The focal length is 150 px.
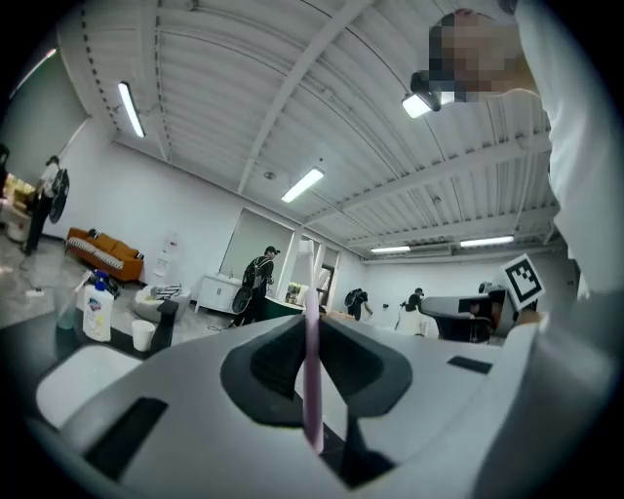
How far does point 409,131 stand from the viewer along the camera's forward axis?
1.213 metres

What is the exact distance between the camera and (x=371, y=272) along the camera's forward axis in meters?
5.098

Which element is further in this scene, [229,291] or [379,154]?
[229,291]

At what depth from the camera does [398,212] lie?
8.935 ft

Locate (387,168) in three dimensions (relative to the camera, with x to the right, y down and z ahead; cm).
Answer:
(108.6, -111.6, 182.3)

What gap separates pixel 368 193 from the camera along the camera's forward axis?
2.383 m

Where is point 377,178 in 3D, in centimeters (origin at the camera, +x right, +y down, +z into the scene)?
(103.7, -105.4, 207.3)

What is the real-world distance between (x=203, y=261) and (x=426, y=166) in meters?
4.300

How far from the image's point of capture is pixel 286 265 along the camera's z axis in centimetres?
386.8

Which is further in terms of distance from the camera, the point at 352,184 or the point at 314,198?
the point at 314,198

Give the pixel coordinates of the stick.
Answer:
(310,350)

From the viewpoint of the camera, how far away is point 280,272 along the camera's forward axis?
3830 millimetres

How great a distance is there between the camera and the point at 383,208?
273.2 cm

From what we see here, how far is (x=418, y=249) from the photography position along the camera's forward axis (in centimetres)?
361.1

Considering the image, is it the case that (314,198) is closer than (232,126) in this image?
No

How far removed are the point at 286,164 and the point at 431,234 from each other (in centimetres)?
330.9

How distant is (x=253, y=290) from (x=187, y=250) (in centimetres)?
175.3

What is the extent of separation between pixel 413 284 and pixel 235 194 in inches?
218.05
